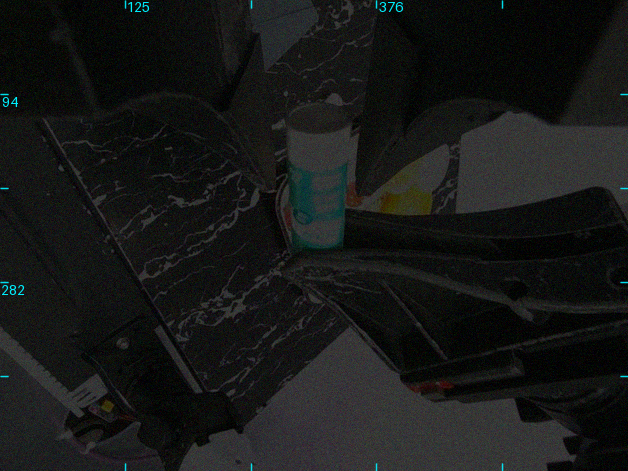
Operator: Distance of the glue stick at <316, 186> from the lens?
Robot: 0.115 metres.
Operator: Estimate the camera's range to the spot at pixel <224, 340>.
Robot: 0.569 metres.
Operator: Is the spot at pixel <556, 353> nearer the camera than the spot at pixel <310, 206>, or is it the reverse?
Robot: The spot at pixel <310, 206>.
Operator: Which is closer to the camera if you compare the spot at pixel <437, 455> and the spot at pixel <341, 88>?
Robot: The spot at pixel <341, 88>.
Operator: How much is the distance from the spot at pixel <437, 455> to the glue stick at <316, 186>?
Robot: 0.695 metres.
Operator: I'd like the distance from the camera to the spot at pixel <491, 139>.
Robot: 0.827 metres.
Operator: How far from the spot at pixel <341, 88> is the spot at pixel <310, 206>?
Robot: 0.468 metres.
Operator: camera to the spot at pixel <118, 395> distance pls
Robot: 0.463 metres.
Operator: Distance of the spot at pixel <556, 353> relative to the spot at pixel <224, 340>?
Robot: 0.494 metres.
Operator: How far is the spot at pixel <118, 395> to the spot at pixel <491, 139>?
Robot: 0.828 metres.
